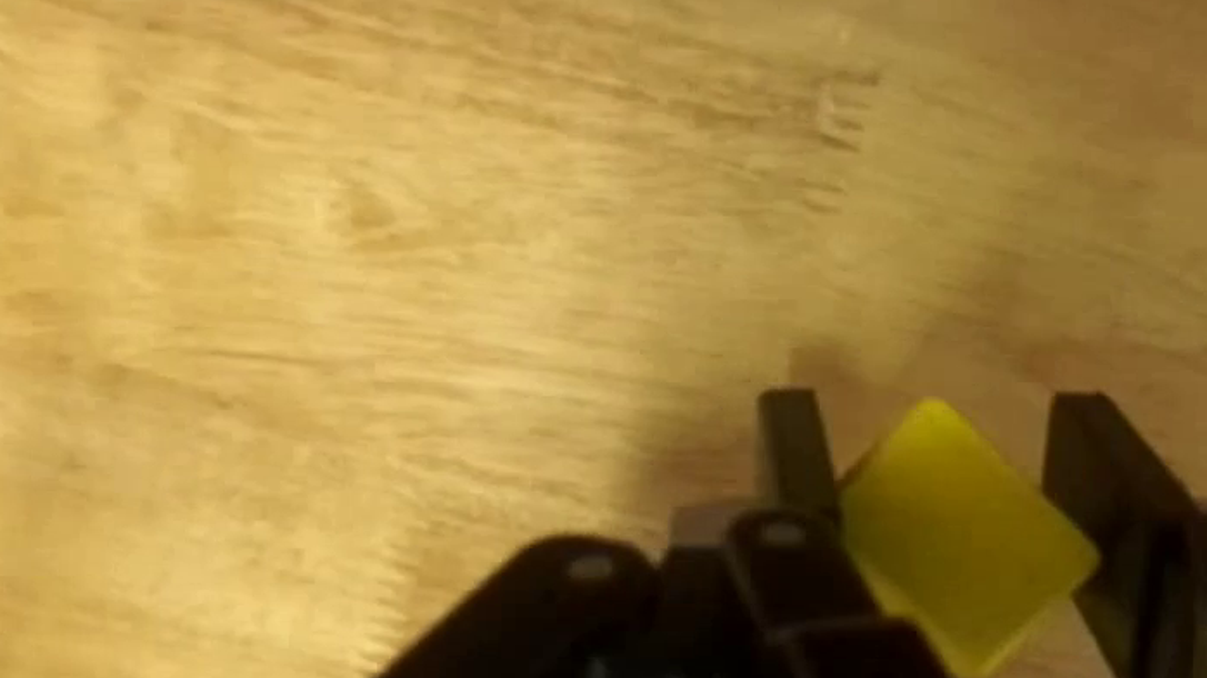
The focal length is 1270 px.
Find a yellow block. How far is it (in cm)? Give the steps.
Pixel: (969, 542)
Opposite edges: (870, 451), (1042, 624)
Size in the image = sqrt((1042 - 870)^2 + (624 - 451)^2) = 244 px
True size ≈ 2.9 cm
Distance = focal length * true size / size in the image = 1270 * 2.9 / 244 = 15.1 cm
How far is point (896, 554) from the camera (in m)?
0.152
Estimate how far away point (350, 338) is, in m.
0.207
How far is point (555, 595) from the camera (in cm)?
11.3
